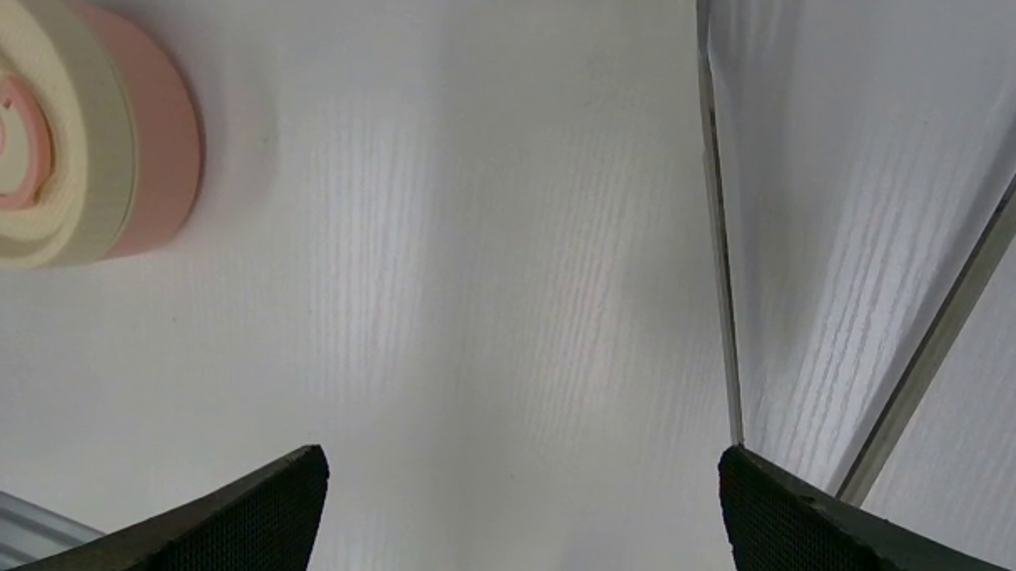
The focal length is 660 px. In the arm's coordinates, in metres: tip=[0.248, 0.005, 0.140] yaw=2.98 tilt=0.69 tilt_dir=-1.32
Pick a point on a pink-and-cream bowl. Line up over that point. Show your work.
Pink-and-cream bowl: at (97, 114)
Going straight down, the gripper lands at: (622, 345)
Offset right in the image ≈ -0.205 m
Offset up in the image ≈ 0.090 m
Image right, in the arm's axes = (cos(yaw), sin(yaw)) = (cos(2.98), sin(2.98)) = (-0.987, 0.161)
Image up, in the arm's axes = (-sin(yaw), cos(yaw)) = (-0.161, -0.987)
Move = offset right * image right + offset up * image up = -0.205 * (-0.987, 0.161) + 0.090 * (-0.161, -0.987) = (0.188, -0.122) m
Target = tip + move = (0.248, 0.005) + (0.188, -0.122) = (0.436, -0.117) m
Length of the move = sqrt(0.188^2 + (-0.122)^2) = 0.224 m
Already lined up (within 0.02 m)? 0.224 >= 0.02, so no
